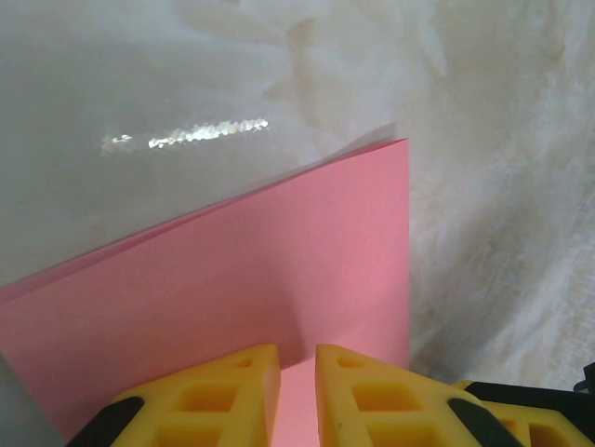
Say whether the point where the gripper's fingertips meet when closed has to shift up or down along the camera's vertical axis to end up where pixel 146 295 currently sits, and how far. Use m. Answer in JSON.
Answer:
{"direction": "up", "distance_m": 0.021}

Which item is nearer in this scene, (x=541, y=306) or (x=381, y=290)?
(x=381, y=290)

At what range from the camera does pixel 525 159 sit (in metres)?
0.154

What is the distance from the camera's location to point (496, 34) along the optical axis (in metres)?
0.119

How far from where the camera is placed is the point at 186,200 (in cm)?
6.9

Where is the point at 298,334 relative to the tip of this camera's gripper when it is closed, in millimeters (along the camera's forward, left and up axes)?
(2, -1, 6)

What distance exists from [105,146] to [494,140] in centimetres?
13.0

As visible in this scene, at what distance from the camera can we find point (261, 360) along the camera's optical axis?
7.8cm

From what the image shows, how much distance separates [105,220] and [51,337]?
0.021 metres

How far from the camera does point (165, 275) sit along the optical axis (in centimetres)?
6.9

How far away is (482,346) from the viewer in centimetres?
17.4

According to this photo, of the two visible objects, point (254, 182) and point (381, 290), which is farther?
point (381, 290)

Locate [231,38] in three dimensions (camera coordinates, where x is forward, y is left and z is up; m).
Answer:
(0.066, 0.011, 0.034)

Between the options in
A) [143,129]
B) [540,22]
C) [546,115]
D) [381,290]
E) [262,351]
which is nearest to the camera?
[143,129]

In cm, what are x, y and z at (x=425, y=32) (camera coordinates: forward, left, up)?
(9.8, -3.6, 5.2)

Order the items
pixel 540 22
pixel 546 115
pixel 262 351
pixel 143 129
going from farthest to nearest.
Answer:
pixel 546 115 > pixel 540 22 > pixel 262 351 > pixel 143 129

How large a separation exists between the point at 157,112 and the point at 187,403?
53 millimetres

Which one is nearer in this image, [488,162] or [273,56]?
[273,56]

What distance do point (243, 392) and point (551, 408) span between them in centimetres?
8.8

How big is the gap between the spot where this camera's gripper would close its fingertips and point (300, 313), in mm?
12

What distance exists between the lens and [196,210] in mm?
71

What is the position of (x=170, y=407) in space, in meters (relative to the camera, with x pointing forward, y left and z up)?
(0.062, 0.021, -0.031)

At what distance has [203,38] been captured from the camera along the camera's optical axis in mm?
63

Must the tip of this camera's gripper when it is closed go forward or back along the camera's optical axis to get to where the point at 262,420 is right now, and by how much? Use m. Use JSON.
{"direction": "back", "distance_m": 0.026}

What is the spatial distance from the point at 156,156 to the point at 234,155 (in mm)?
15

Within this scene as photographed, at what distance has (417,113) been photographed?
0.104 m

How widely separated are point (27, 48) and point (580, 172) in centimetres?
24.5
